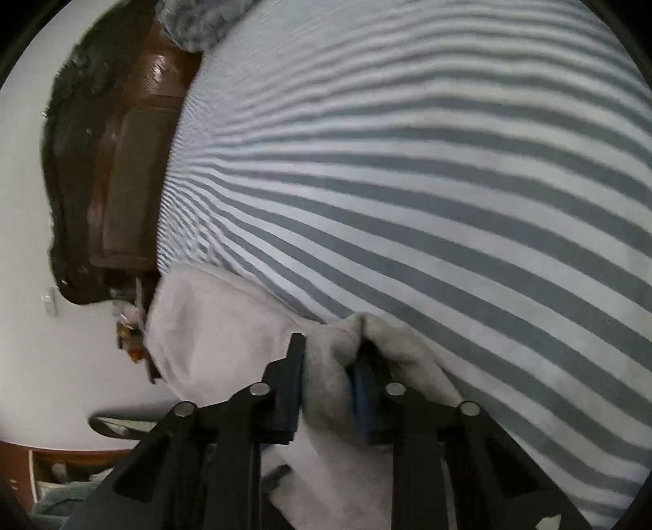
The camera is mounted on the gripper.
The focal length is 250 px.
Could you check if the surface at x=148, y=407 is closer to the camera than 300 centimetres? yes
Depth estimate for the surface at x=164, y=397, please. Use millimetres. 1153 millimetres
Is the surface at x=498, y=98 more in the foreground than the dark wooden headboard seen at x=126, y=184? yes
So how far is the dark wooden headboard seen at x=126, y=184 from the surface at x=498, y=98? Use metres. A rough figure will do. 1.15 metres
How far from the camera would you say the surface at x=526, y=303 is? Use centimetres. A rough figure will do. 7 centimetres
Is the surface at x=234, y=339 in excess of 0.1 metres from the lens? yes
